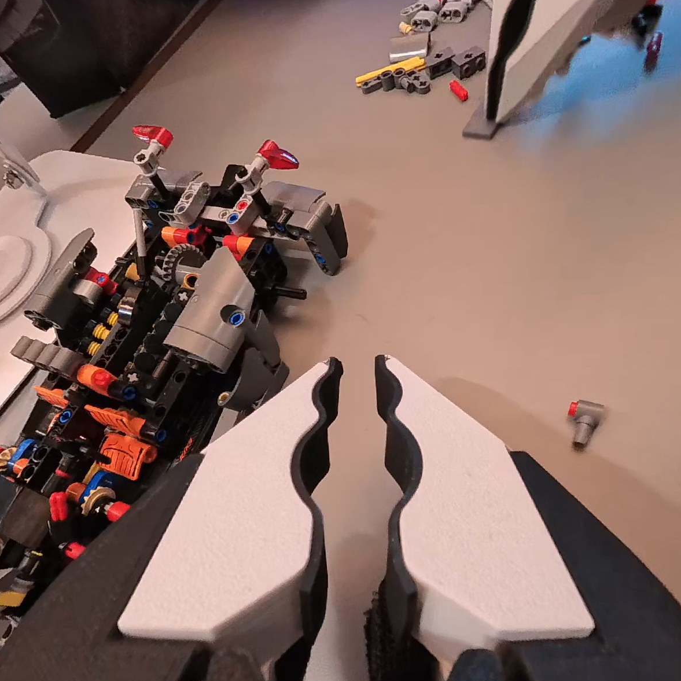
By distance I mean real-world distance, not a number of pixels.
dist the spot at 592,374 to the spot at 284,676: 14.9 cm.
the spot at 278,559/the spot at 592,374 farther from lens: The spot at 592,374.
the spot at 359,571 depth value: 15.1 cm.
